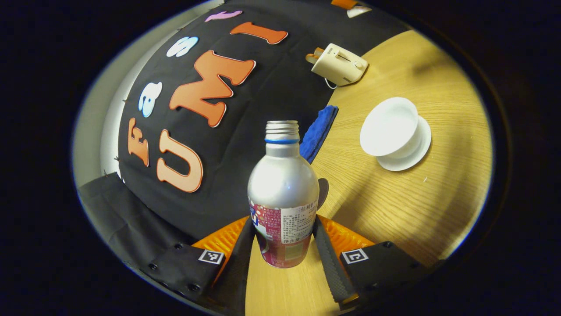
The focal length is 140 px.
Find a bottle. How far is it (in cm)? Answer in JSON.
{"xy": [283, 187], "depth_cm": 9.5}
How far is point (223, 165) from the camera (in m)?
0.578
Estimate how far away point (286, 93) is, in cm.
55.3
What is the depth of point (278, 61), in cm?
48.7
